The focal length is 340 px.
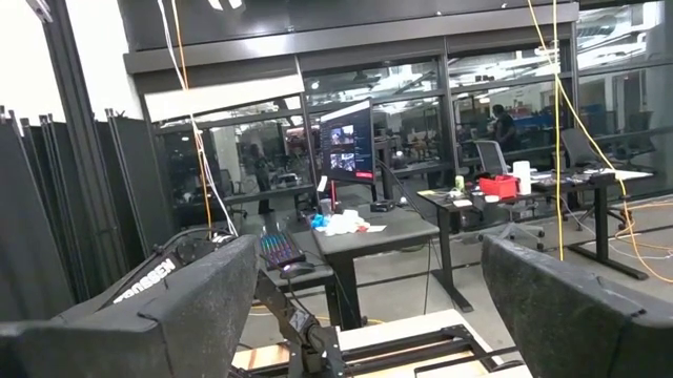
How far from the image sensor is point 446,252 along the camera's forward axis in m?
2.71

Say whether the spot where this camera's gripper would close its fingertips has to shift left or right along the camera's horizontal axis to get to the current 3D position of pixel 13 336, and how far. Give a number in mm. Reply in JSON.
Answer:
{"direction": "left", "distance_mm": 45}

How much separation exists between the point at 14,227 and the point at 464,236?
367.2 cm

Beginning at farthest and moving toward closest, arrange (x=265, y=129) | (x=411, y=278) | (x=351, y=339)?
1. (x=265, y=129)
2. (x=411, y=278)
3. (x=351, y=339)

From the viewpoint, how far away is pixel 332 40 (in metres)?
3.42

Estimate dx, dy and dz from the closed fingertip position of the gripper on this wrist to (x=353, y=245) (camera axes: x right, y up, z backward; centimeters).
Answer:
(2.6, -18.9, -116.7)

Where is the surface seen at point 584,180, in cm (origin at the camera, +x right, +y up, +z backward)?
(179.3, 7.2, -252.1)

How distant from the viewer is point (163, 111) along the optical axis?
11.117 ft

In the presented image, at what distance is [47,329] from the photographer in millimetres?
37

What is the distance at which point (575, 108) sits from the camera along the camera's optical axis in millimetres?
3877

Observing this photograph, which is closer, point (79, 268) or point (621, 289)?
point (621, 289)

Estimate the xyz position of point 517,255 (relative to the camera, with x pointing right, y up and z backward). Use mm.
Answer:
(45, -17, -88)

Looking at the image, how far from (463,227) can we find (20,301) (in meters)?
3.56

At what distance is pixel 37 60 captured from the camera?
244.4 cm

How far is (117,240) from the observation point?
68.4cm

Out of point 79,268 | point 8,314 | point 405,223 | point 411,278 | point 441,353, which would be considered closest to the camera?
point 441,353

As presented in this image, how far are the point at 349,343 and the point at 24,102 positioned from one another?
275.4 cm

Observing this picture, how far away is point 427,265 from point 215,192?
2.23m

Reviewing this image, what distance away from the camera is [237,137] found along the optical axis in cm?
349.3

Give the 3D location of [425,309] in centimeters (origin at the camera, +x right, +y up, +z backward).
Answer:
(61.9, -91.2, -258.7)

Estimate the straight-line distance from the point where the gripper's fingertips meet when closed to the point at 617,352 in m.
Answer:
0.06

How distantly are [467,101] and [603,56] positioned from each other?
5.872 ft

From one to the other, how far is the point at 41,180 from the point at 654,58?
6.17 meters

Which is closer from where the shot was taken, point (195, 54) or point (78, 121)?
point (78, 121)

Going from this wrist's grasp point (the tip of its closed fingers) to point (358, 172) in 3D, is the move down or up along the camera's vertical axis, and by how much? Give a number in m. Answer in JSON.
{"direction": "up", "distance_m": 0.087}

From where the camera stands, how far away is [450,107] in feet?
11.97

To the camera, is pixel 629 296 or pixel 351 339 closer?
pixel 629 296
